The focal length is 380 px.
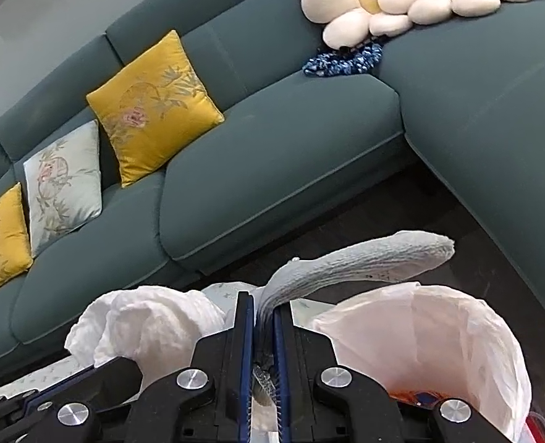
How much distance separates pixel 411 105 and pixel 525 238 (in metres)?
0.45

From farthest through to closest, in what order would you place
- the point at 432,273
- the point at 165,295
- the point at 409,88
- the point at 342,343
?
1. the point at 432,273
2. the point at 409,88
3. the point at 342,343
4. the point at 165,295

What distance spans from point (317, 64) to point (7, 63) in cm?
136.3

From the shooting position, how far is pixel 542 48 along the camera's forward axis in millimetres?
617

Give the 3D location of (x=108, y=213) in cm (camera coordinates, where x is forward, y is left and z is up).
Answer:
(117.0, 53.3, 2.4)

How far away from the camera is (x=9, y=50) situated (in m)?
1.29

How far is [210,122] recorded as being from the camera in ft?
3.88

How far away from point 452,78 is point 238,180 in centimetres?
56.3

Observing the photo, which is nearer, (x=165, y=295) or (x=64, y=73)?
(x=165, y=295)

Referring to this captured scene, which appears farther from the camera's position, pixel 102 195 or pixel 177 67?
pixel 102 195

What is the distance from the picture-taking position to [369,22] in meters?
1.13

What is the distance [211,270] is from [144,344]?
2.949 feet

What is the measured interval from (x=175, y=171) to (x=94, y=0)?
0.88 meters

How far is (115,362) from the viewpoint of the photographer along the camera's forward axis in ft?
0.49

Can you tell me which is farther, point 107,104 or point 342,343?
point 107,104

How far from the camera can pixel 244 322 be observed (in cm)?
10.5

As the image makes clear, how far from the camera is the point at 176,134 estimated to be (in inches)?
46.94

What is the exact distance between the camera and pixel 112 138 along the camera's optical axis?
1.26 metres

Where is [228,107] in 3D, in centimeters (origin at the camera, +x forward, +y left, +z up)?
(129.1, 15.3, 39.7)

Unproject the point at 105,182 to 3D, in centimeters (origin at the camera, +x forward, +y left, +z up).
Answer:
(135.2, 63.1, 14.5)

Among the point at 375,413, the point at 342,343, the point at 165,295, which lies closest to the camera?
the point at 375,413

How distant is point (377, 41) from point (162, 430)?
121.3cm

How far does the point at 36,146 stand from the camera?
56.07 inches
